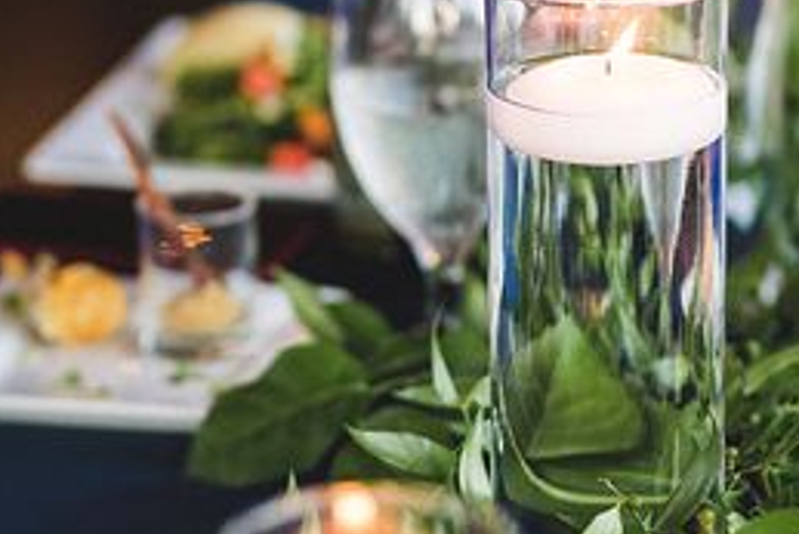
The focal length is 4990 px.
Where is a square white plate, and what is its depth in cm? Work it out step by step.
Position in the image: (140, 109)
Edge pixels: (60, 118), (331, 183)
Apparent size = sqrt((331 - 60)**2 + (183 - 118)**2) = 279 px
True size ~ 12.0 cm
Distance = focal length * true size / apparent size = 4990 * 12.0 / 279 = 214.6 cm
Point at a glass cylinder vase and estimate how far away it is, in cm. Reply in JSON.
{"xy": [606, 229], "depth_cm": 165.5}
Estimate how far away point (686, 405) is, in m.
1.668
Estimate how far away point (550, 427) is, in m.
1.655
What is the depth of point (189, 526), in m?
1.784
